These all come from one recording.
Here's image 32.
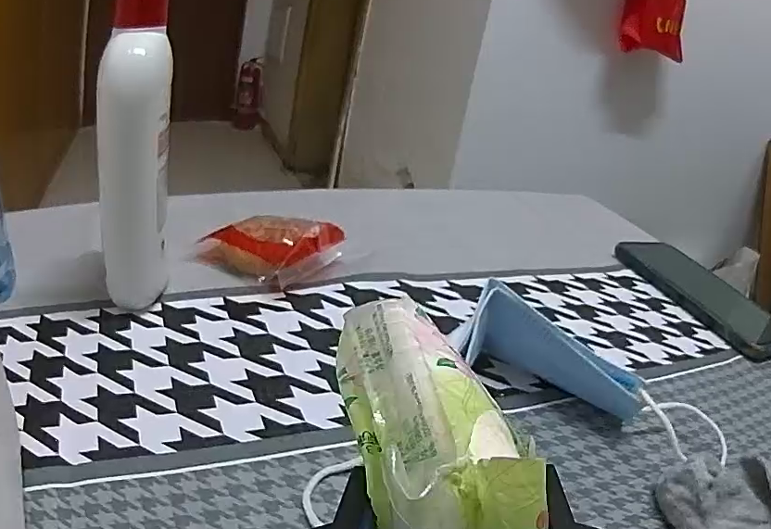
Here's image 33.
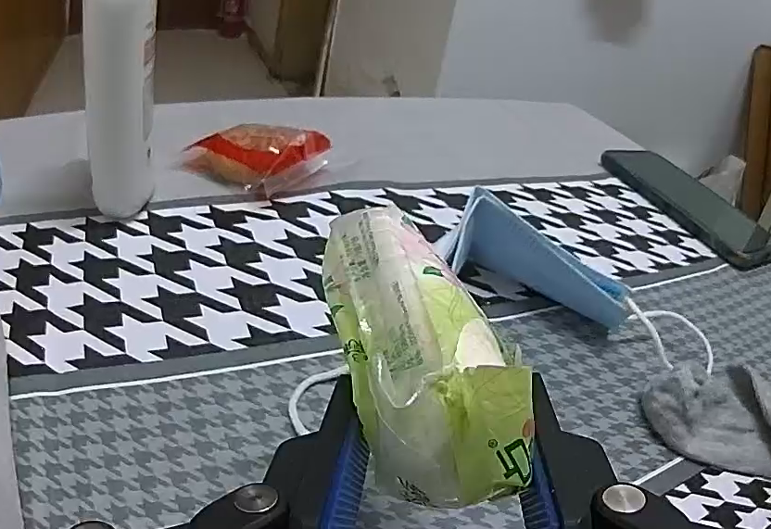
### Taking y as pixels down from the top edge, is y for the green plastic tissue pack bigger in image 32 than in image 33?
yes

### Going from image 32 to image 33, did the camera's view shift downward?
yes

